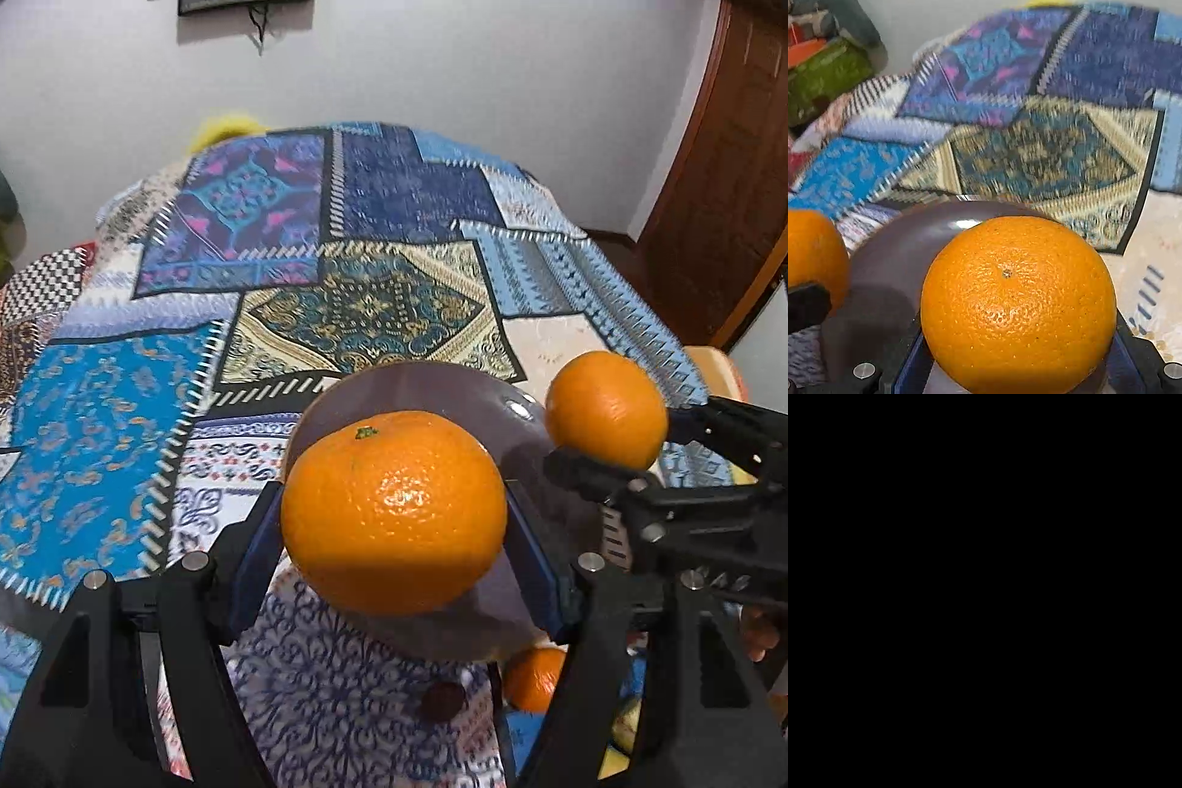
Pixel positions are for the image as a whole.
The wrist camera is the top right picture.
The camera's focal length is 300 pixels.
<question>Is it the case that the bowl located at (898, 255) lies farther from the camera than the spot at (939, 105)?</question>
<answer>No</answer>
<question>what is distance of the spot at (1074, 157) to the camera
Answer in cm.</question>
<answer>28 centimeters</answer>
<question>From where the camera stands, is the spot at (1084, 292) or the spot at (914, 290) closer?</question>
<answer>The spot at (1084, 292)</answer>
<question>The spot at (910, 225) is how far from the camera, in cm?</question>
<answer>23 centimeters</answer>
